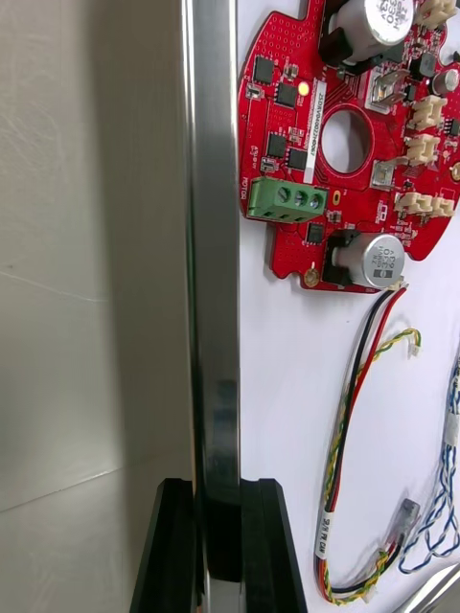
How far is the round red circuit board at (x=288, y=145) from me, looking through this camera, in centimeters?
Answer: 10.5 centimeters
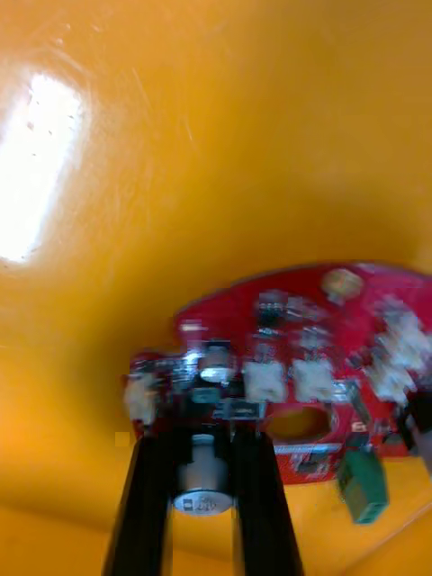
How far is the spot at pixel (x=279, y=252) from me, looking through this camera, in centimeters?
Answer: 8.1 centimeters
